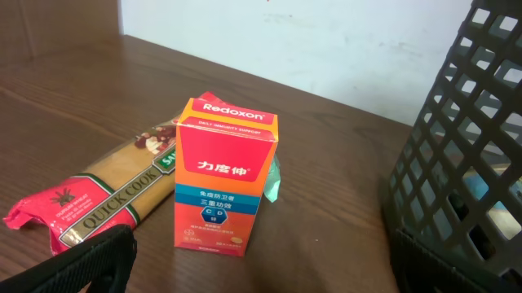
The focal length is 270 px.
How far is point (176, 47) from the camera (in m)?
0.659
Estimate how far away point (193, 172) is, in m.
0.195
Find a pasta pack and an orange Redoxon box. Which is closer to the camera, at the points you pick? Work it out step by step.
Pasta pack: at (106, 195), depth ≈ 24.6 cm
Orange Redoxon box: at (227, 176), depth ≈ 19.6 cm
Depths: 19.6 < 24.6
Closer: orange Redoxon box
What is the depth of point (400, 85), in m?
0.554
